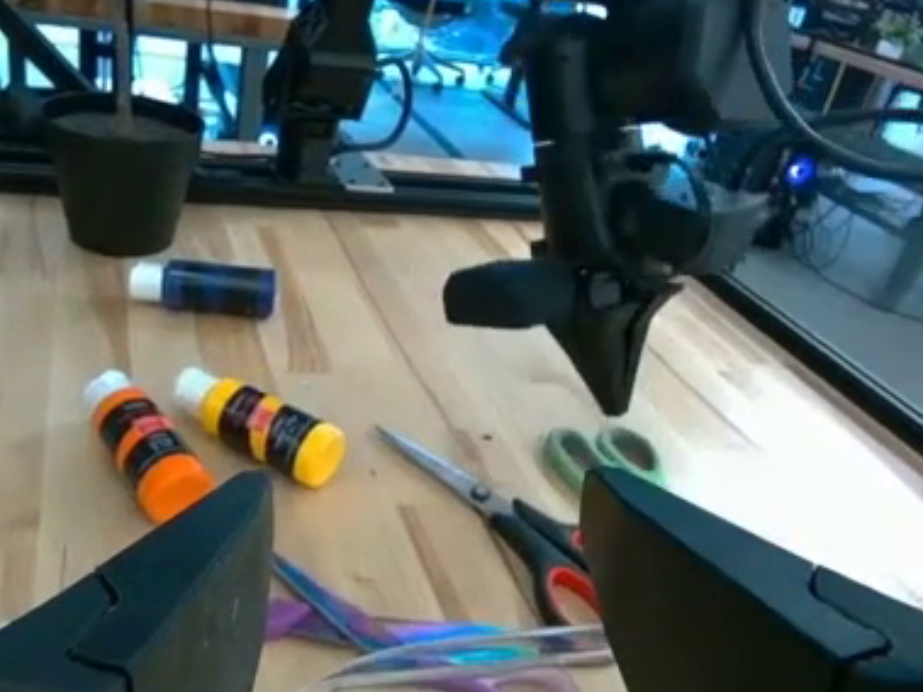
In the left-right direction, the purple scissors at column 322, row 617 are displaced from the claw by 3.3 cm left.
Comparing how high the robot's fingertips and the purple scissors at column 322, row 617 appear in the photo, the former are higher.
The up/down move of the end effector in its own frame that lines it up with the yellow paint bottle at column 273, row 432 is 11.8 cm down.
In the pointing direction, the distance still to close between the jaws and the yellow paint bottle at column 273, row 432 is 28.5 cm.
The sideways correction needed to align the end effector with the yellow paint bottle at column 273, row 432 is 6.3 cm left.
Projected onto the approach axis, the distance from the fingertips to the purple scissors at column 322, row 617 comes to 19.5 cm.
